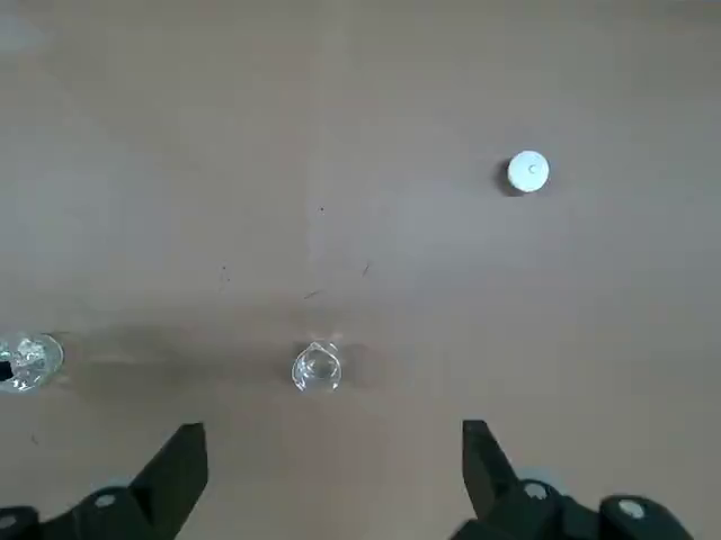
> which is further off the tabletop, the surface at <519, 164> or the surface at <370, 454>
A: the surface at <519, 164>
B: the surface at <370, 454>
A
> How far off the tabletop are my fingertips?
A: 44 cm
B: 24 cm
A
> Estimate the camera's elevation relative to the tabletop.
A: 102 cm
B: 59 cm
B
